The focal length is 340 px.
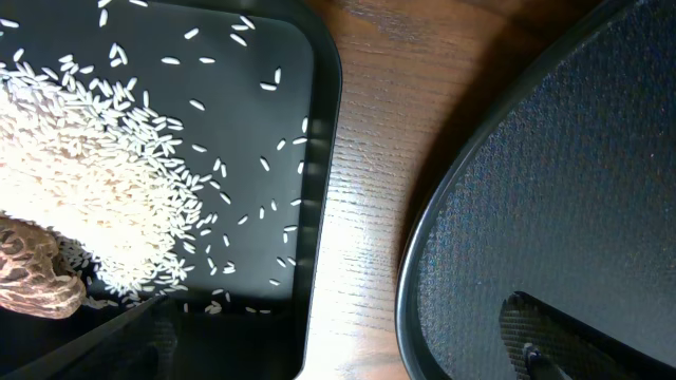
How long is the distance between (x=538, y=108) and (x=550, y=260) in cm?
9.5

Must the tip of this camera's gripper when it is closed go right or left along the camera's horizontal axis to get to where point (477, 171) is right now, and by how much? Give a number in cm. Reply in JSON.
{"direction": "right", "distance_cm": 6.8}

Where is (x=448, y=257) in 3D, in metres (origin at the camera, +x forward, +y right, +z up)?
(0.192, 0.060, -0.037)

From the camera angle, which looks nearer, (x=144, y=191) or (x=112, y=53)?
(x=112, y=53)

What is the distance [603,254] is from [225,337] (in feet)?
0.738

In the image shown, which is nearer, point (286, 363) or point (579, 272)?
point (286, 363)

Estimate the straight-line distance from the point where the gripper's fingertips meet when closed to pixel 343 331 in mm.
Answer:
140

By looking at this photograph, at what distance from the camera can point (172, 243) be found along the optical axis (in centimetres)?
18.0

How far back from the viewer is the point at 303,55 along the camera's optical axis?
0.458 ft

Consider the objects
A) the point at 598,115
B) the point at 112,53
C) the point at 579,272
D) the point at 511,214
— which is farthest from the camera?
the point at 579,272

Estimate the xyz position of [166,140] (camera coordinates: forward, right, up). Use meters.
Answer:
(0.153, -0.078, 0.022)

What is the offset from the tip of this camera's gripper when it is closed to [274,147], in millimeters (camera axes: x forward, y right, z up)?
(63, -30, 54)

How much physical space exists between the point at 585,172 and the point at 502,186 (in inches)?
1.67

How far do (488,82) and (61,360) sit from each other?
16.6 cm

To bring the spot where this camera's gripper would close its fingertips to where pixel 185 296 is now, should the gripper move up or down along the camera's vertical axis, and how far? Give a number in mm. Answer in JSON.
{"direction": "down", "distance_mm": 28}

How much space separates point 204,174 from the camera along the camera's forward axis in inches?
6.40

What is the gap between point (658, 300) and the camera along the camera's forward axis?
216 millimetres

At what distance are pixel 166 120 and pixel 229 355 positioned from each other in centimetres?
13.0

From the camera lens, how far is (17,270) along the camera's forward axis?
0.511 feet

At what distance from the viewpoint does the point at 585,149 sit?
6.50 inches

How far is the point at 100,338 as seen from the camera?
6.6cm

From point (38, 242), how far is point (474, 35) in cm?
21.9

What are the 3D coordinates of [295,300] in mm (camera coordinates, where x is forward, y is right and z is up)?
(201, -27, -64)

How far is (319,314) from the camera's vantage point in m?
0.214

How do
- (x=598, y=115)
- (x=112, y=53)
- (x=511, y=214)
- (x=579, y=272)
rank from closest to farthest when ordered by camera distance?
(x=112, y=53), (x=598, y=115), (x=511, y=214), (x=579, y=272)

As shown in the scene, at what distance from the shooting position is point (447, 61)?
0.146 metres

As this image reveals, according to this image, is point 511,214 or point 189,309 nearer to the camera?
point 511,214
